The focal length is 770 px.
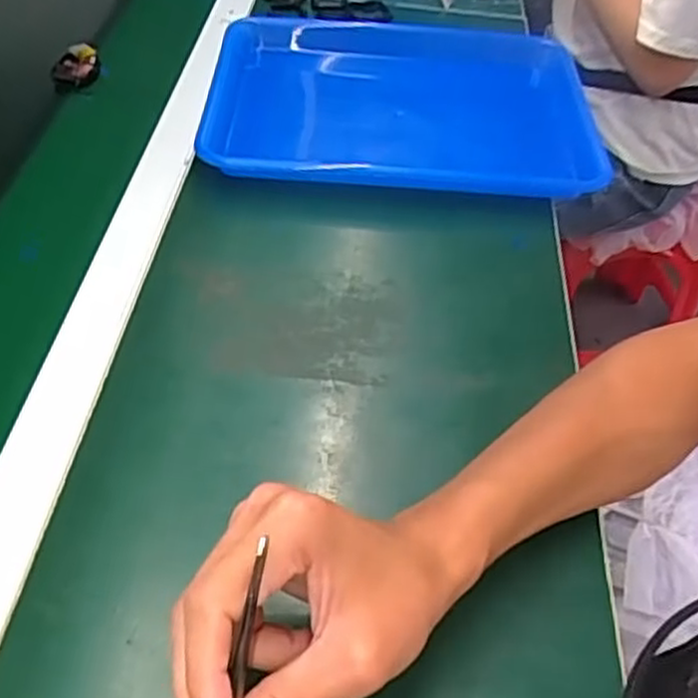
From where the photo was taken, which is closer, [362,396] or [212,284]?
[362,396]

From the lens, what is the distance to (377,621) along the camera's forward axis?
29.3cm

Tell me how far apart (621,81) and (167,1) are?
0.573 metres

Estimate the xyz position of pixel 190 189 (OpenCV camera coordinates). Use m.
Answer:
(-0.125, -0.126, 0.598)

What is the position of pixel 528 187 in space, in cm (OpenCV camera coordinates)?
(14.1, -12.8, 60.9)

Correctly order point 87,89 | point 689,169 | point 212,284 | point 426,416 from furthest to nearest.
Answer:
point 689,169 > point 87,89 > point 212,284 > point 426,416

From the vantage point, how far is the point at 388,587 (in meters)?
0.302

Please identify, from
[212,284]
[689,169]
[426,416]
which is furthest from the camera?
[689,169]

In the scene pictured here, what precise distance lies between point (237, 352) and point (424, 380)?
12.0 centimetres

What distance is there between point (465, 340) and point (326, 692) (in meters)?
0.275

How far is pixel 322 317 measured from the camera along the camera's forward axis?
519 millimetres

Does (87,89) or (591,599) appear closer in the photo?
(591,599)

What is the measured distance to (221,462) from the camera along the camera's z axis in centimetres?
43.8

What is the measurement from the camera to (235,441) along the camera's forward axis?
1.472 feet

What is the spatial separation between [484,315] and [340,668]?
29.1cm

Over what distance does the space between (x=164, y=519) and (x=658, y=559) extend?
0.726 m

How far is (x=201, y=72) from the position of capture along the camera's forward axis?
0.838 meters

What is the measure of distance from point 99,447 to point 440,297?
0.808 feet

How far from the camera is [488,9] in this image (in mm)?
841

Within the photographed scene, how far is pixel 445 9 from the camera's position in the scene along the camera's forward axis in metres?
0.829

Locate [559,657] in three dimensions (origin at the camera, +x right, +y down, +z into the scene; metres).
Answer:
(0.102, 0.150, 0.379)

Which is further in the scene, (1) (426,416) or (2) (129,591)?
(1) (426,416)

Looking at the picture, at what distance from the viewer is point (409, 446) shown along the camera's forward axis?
45.6 cm
